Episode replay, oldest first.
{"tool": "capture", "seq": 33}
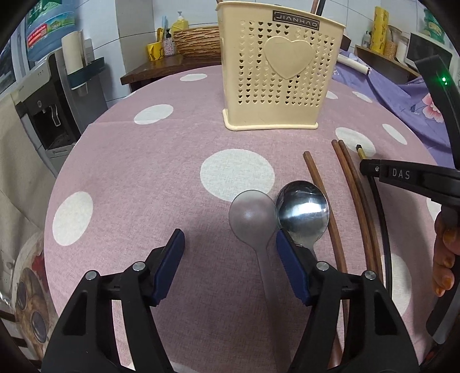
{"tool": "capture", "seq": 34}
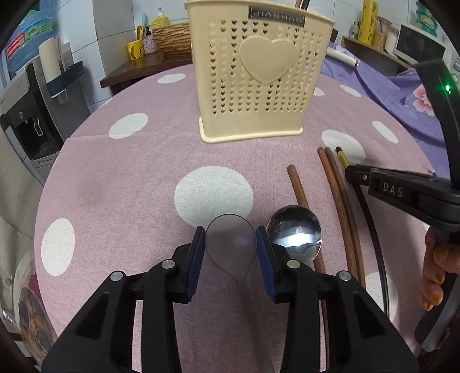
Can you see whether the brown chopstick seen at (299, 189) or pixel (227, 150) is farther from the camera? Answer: pixel (227, 150)
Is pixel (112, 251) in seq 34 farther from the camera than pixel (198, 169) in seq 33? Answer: no
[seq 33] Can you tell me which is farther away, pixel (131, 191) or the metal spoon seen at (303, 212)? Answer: pixel (131, 191)
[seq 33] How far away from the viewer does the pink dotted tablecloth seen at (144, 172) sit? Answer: 17 centimetres
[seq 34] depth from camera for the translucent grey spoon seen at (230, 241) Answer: 11 centimetres
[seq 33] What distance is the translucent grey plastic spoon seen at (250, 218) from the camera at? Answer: 12 centimetres
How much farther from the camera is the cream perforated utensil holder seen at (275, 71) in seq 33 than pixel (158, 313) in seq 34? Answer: 11 centimetres
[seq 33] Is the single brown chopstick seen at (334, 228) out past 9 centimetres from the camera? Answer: yes
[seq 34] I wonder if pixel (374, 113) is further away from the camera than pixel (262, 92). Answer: yes
